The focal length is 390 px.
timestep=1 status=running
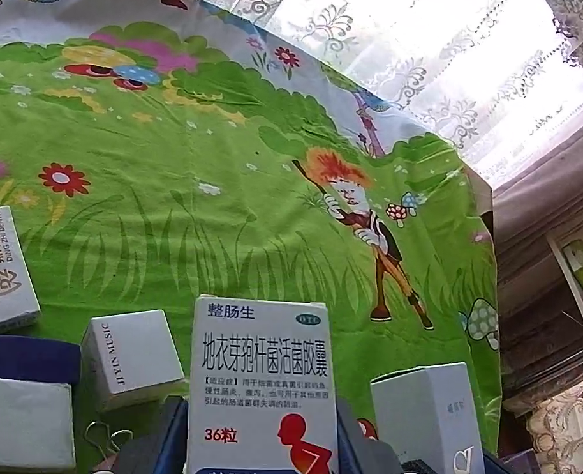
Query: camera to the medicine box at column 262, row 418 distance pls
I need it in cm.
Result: About 9.6 cm.
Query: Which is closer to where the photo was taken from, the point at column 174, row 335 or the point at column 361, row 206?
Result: The point at column 174, row 335.
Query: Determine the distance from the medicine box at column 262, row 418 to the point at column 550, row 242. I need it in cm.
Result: About 113.5 cm.
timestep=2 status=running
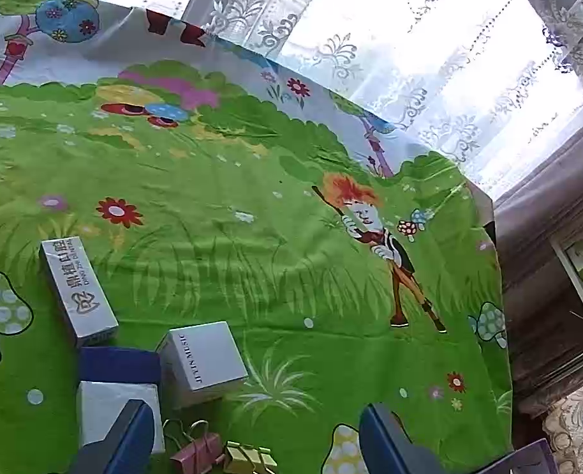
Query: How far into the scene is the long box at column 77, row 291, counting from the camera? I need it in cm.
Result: About 22.6 cm.
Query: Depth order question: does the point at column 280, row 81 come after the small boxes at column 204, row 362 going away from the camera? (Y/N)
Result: Y.
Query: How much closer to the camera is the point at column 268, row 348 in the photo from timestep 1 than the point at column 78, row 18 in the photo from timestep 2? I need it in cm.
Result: 33.1 cm.
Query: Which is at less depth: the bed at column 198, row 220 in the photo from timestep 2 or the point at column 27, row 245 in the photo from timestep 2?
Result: The point at column 27, row 245 in the photo from timestep 2.
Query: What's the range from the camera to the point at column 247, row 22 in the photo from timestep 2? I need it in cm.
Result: About 60.4 cm.
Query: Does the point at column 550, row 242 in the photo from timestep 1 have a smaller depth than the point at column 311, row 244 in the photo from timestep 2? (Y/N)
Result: N.
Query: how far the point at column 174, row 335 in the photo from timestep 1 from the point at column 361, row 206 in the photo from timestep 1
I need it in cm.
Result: About 32.2 cm.
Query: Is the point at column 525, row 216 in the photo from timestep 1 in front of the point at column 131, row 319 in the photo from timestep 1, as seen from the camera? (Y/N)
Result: N.
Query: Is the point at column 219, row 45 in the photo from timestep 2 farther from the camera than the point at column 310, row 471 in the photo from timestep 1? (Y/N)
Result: Y.
